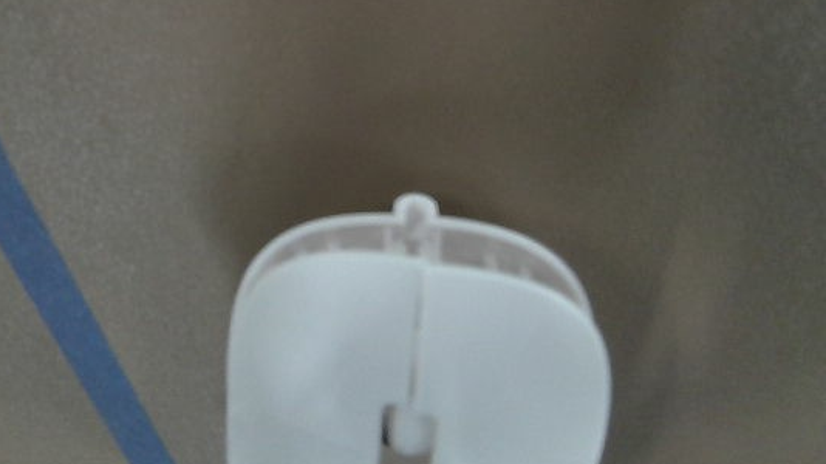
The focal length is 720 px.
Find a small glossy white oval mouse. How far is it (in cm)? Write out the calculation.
Pixel: (418, 356)
Opposite edges: (229, 347), (604, 347)
Size in pixels = 604 - 229 = 375 px
Physical size: about 6.4 cm
Depth = focal length * physical size / size in pixels = 720 * 6.4 / 375 = 12.3 cm
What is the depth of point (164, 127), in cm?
12.2
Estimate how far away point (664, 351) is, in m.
0.141
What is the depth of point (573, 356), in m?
0.119
